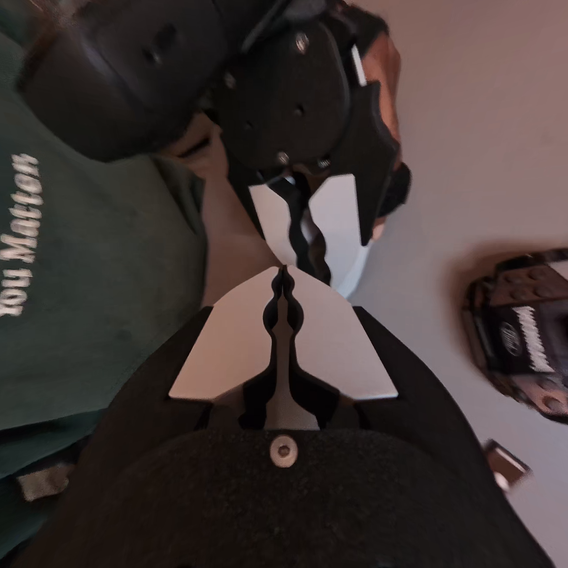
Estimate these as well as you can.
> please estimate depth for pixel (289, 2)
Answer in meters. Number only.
0.082
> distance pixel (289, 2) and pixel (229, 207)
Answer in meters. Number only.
0.197
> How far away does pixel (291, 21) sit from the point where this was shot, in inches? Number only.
3.4
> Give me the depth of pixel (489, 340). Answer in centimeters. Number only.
12.8
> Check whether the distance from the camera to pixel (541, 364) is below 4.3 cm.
No.
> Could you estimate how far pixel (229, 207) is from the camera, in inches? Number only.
10.5
